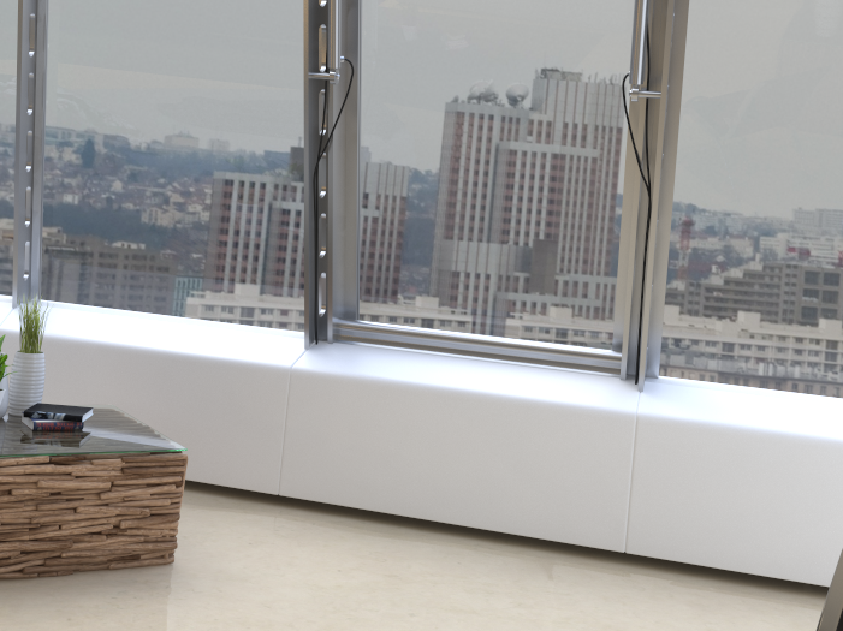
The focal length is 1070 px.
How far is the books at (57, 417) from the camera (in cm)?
409.0
